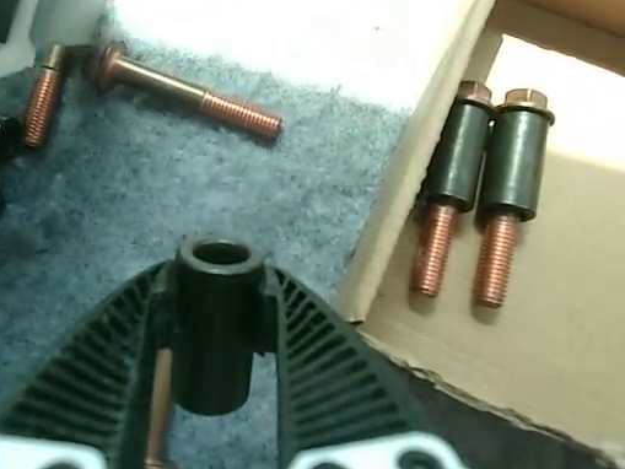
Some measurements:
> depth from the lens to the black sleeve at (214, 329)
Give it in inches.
around 4.4 in
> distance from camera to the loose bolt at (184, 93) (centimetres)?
around 20.0 cm
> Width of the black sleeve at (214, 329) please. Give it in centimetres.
around 1.9 cm
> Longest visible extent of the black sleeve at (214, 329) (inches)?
around 1.4 in
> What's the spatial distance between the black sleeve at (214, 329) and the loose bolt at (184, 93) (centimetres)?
around 10.8 cm
